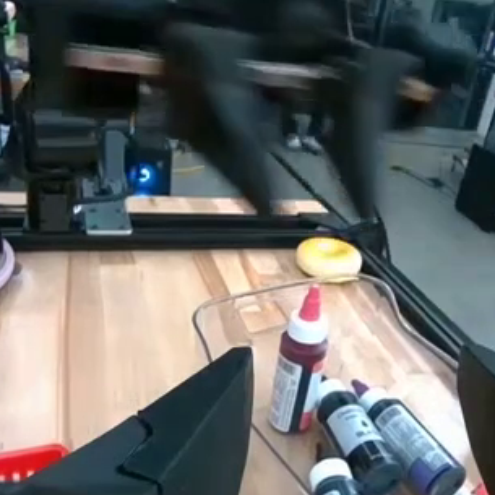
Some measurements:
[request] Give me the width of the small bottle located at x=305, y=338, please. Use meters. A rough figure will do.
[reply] around 0.03 m
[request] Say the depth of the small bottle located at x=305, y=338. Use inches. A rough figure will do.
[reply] around 15 in
